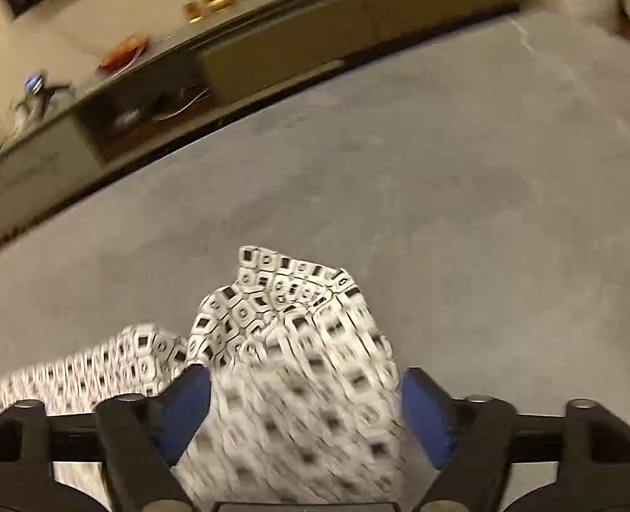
> What's the distance to the point at column 109, row 107 from the camera position (feet)? Just the number.
5.6
> the depth at the point at column 128, row 159 (feet)? Just the number.
5.5
> How far does the camera sit from the point at column 161, row 95 (feet)? Just the number.
5.8
